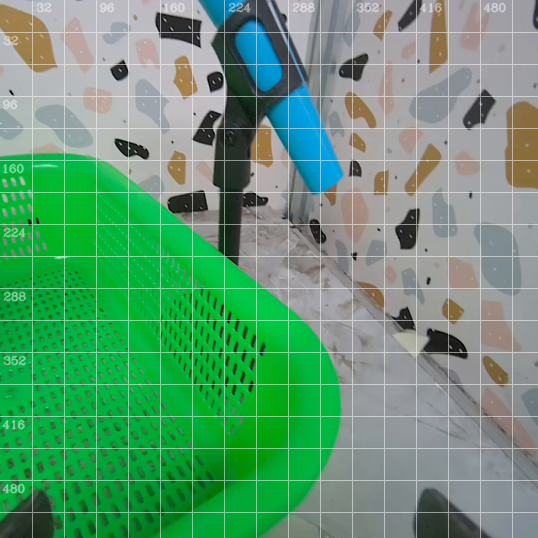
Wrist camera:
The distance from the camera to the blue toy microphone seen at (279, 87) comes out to 194 mm.
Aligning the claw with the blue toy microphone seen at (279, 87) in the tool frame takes 27 mm right and 94 mm up.
